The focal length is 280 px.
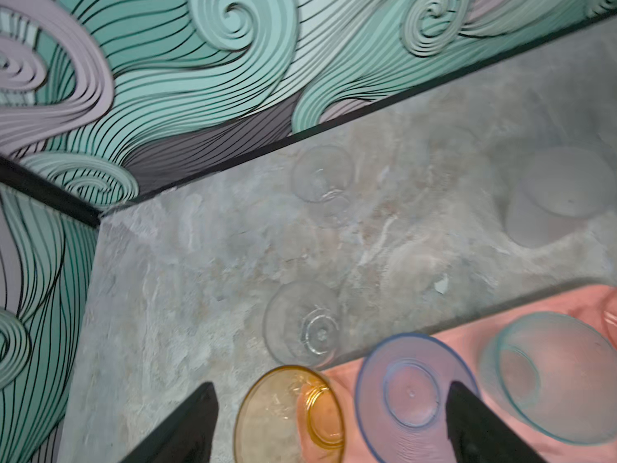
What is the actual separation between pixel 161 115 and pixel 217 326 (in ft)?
1.116

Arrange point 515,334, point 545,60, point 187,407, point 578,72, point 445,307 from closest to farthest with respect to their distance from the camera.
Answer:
point 187,407 < point 515,334 < point 445,307 < point 578,72 < point 545,60

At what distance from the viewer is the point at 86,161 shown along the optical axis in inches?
21.07

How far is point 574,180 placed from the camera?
0.246 meters

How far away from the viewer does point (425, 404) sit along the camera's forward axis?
18.4 cm

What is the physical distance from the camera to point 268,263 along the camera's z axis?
430mm

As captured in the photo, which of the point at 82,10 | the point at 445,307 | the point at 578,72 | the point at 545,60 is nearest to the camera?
the point at 445,307

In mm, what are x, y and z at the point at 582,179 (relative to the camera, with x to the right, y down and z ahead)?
(263, -47, 244)

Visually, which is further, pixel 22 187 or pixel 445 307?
pixel 22 187

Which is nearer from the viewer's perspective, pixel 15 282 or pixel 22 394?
pixel 22 394

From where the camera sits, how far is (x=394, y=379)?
19.5 cm

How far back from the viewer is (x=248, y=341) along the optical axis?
0.389m

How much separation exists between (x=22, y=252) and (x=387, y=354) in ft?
1.999

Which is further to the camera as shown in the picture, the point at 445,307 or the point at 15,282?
the point at 15,282

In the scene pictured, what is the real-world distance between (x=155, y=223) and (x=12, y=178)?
8.90 inches

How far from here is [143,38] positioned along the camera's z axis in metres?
0.399

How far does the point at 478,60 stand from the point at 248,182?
18.51 inches

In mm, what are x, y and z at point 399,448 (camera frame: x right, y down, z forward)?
(60, 133, 176)

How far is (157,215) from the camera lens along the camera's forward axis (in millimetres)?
548

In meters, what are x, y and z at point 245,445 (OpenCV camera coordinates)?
(-0.045, 0.147, 0.208)

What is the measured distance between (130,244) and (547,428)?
613 millimetres

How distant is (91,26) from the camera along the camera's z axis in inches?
15.02

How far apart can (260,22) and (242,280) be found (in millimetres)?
351
